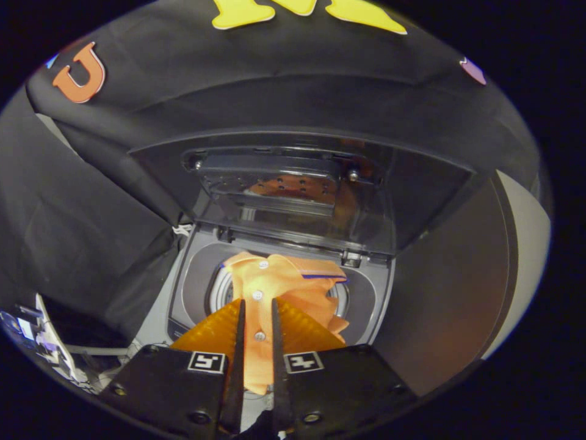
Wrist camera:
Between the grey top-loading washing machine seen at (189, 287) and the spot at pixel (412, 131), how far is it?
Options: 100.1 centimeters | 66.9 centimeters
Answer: 66.9 centimeters
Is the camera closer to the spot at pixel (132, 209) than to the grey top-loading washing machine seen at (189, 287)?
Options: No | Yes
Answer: No
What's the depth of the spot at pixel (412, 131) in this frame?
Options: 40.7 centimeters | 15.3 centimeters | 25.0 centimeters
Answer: 40.7 centimeters
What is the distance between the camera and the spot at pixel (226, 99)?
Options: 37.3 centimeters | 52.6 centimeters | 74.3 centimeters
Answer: 37.3 centimeters
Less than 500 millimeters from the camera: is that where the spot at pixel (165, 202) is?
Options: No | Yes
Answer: No
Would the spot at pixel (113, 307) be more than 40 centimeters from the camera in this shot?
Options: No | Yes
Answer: Yes
